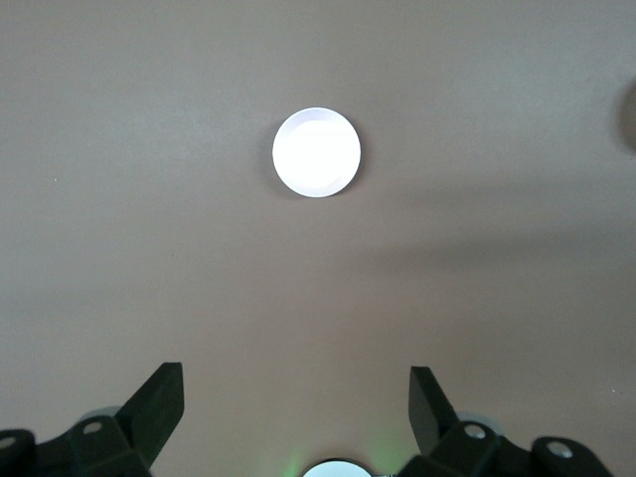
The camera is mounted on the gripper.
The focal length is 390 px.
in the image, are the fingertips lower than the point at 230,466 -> no
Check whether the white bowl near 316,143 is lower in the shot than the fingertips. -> no
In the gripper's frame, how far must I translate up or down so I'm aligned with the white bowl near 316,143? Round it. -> 17 cm up
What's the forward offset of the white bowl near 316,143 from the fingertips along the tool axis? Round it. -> around 41 cm
